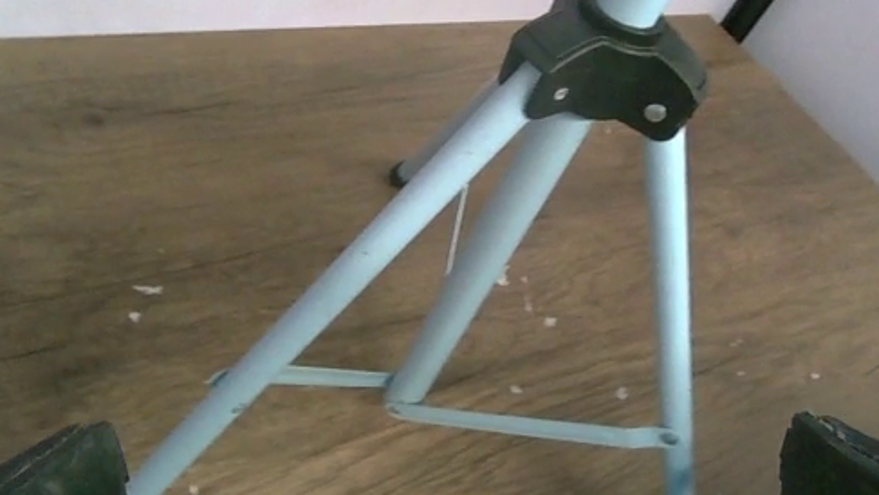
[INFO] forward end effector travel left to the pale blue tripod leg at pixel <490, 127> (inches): 5
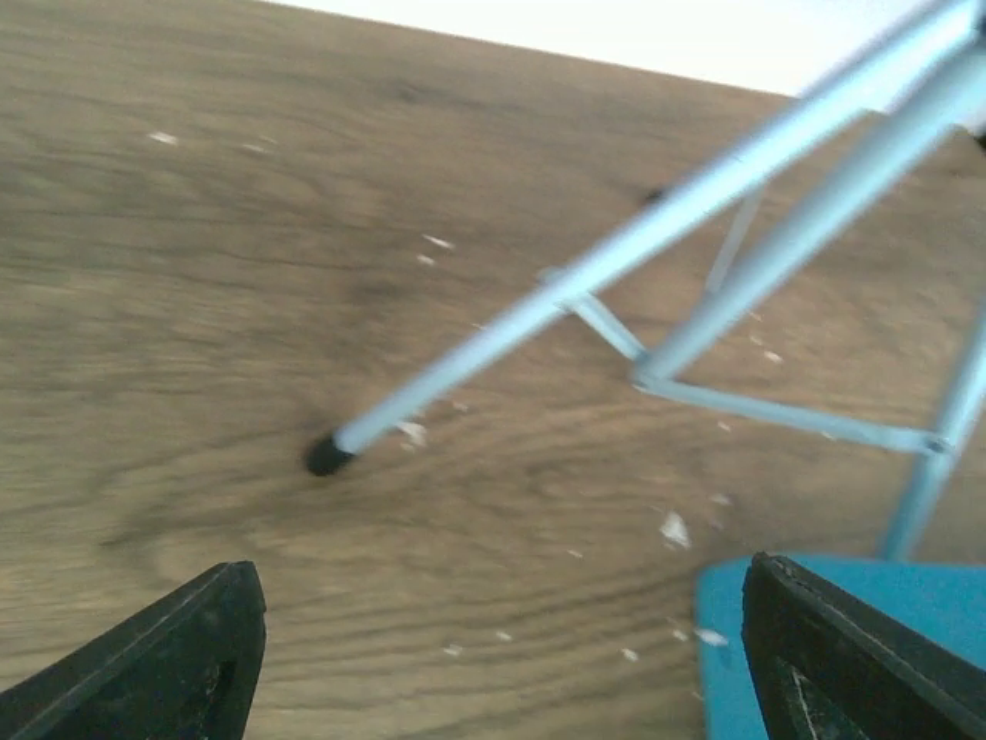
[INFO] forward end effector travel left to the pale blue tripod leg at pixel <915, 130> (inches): 6
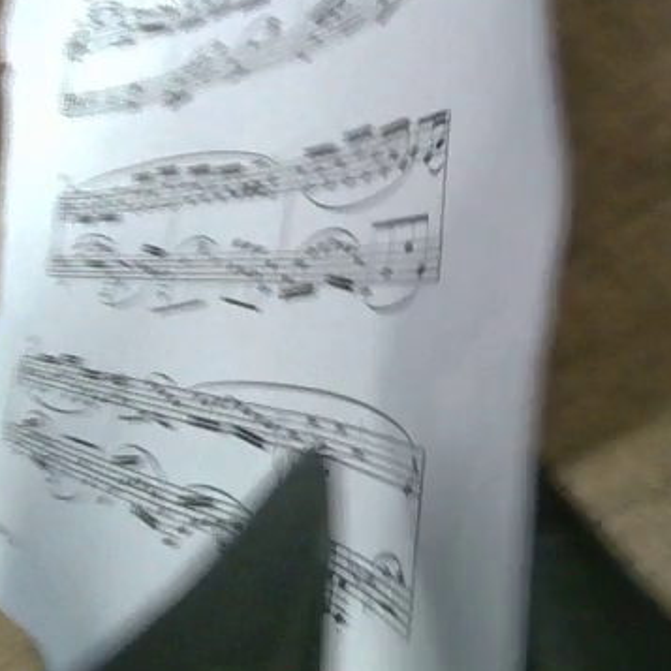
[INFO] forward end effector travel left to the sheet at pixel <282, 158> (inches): 3
